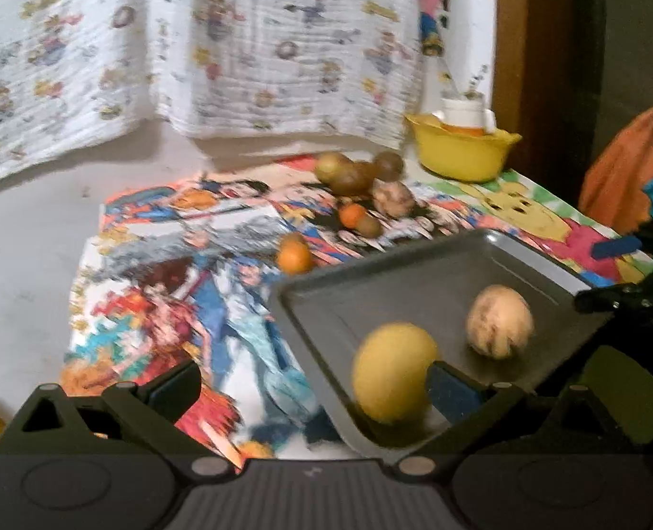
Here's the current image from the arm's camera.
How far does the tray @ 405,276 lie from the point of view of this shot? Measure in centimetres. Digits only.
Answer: 34.9
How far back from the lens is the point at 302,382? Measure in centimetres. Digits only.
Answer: 23.1
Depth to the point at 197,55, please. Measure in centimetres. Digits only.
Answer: 40.6
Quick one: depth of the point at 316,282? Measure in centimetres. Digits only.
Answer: 32.7
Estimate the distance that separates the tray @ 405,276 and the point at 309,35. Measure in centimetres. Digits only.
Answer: 43.0
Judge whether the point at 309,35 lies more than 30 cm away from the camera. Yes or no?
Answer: Yes
